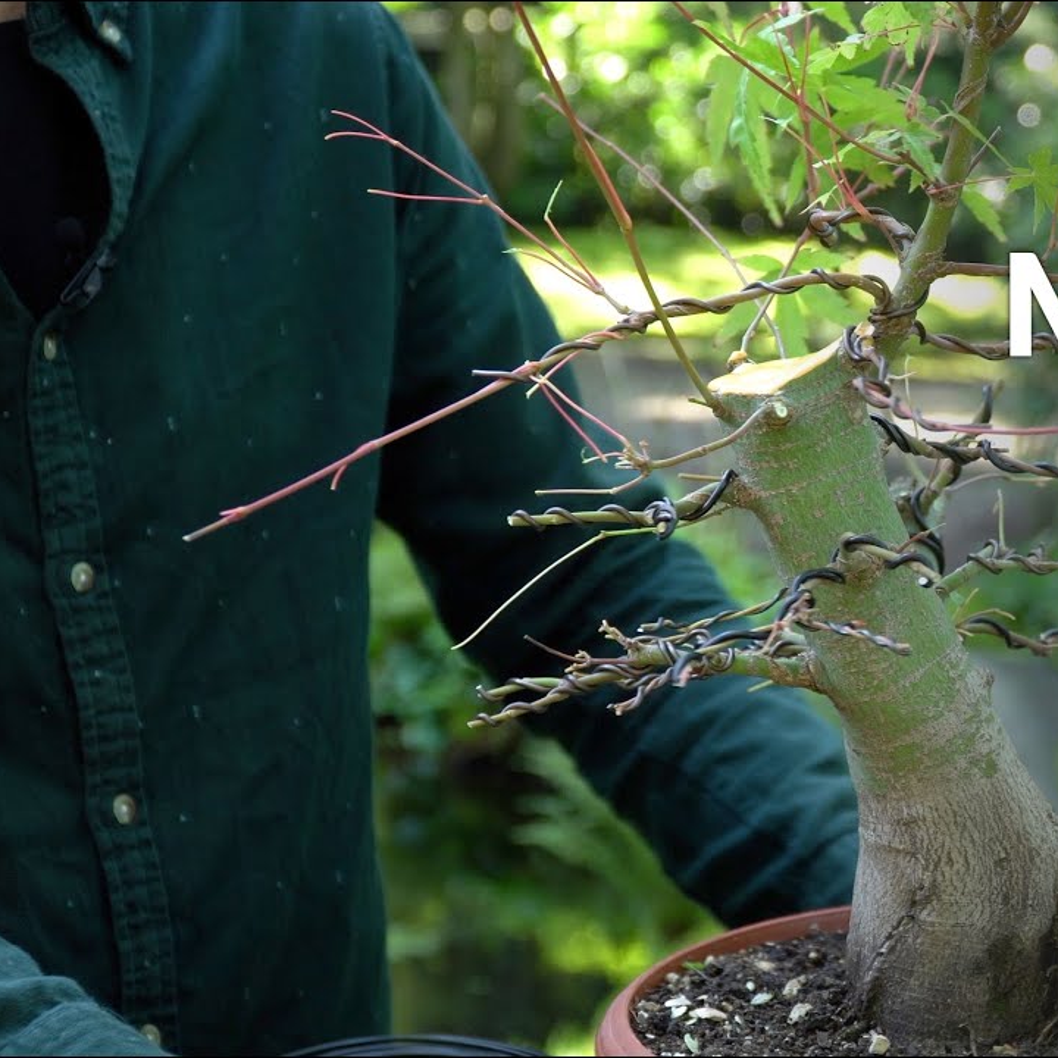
Could you check if the tree trunk is closer to the camera than 1.9 m?
(A) Yes (B) No
Answer: A
Tell me how far it is between the tree trunk at (916, 750) and the thin branch at (1046, 565).
(A) 0.078 m (B) 0.117 m
Answer: A
From this vantage point, how far off is the thin branch at (1046, 565)?
(A) 0.397 m (B) 0.857 m
Answer: B
What distance is the spot at (146, 617) from the camera at?
(A) 0.421 m (B) 1.138 m (C) 1.871 m (D) 0.692 m
Answer: B
how far is it the spot at (216, 651) to the spot at (100, 858)
(A) 0.059 m (B) 0.103 m
Answer: B
Which is closer: the spot at (792, 416), the spot at (216, 651)?
(A) the spot at (216, 651) (B) the spot at (792, 416)
Answer: B
